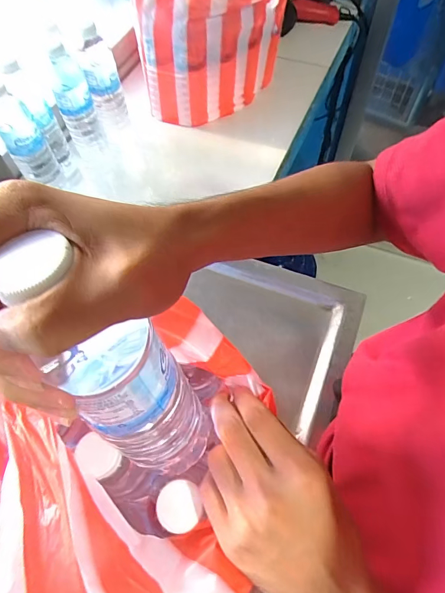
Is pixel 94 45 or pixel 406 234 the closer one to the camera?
pixel 406 234

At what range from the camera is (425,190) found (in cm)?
27.8

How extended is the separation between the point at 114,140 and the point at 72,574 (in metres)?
0.71

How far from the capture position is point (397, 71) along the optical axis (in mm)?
1705

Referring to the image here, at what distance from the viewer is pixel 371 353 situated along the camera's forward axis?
1.187 ft

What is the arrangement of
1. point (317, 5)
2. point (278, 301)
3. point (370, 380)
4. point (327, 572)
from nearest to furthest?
1. point (327, 572)
2. point (370, 380)
3. point (278, 301)
4. point (317, 5)

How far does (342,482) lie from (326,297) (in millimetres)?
274

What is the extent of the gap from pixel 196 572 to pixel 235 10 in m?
0.77

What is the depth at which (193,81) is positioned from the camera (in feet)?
2.32

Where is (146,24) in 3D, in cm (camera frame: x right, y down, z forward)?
(-12.9, -46.3, 65.7)

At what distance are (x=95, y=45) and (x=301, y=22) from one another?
1.882 ft

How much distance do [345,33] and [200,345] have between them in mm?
1002

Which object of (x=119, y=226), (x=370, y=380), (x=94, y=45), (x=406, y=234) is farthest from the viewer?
(x=94, y=45)

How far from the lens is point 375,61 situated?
112.0 centimetres

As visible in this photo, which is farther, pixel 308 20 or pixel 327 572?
pixel 308 20

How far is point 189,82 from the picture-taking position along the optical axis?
709mm

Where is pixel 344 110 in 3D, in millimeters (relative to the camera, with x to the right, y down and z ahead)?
(403, -612, 1272)

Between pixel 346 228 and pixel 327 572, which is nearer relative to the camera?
pixel 327 572

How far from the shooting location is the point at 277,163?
2.407ft

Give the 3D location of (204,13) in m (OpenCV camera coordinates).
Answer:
(-0.030, -0.468, 0.639)

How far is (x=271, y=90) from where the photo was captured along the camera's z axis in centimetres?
82.3

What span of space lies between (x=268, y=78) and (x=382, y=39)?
0.46 m

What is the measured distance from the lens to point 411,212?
0.29m
